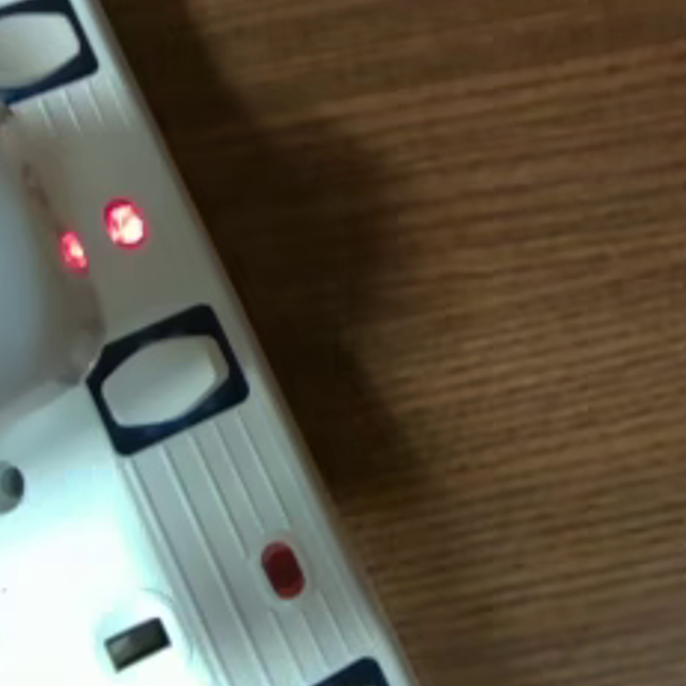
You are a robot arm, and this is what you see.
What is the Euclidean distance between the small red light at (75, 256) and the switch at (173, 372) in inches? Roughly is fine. 1 in
